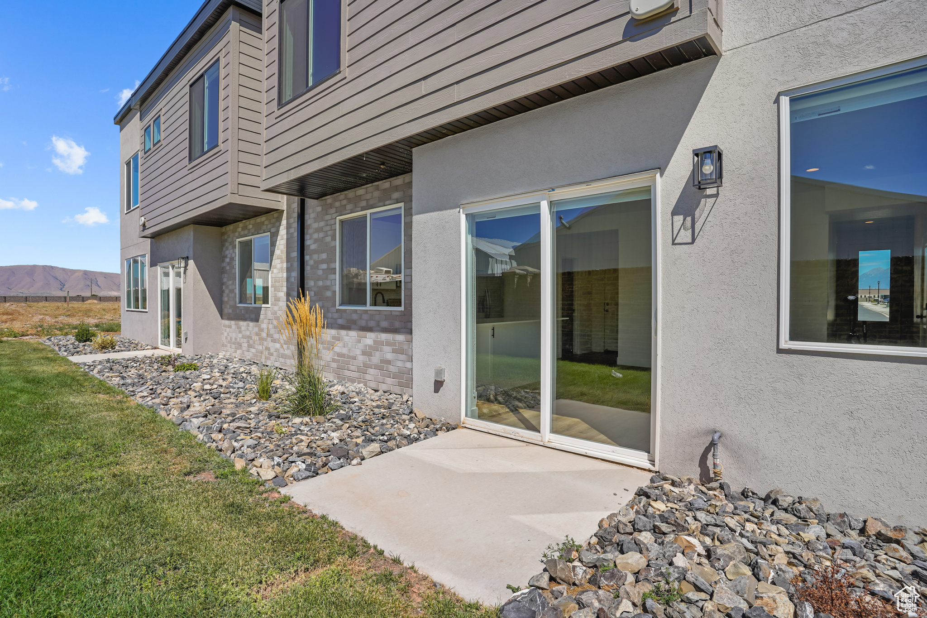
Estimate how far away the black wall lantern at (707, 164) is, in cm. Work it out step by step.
Edge pixels: (707, 147), (707, 188)
Physical size ≈ 27.6 cm
Apparent size = 188 − 147 = 41 px
Focal length ≈ 450 px
Depth = focal length × physical size ÷ apparent size = 450 × 27.6 ÷ 41 = 302.9 cm
